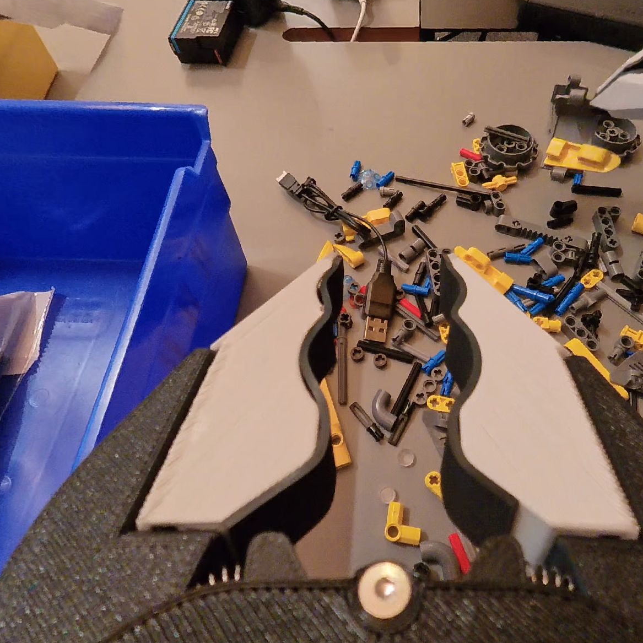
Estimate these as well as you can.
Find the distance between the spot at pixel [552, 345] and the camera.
Approximately 0.090 m.
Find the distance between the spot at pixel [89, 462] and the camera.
Approximately 0.079 m.
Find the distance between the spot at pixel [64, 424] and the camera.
Approximately 0.253 m.
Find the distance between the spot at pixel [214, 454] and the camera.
Approximately 0.077 m.
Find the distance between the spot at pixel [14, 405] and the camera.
Approximately 0.262 m.
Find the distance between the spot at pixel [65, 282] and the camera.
Approximately 0.295 m.
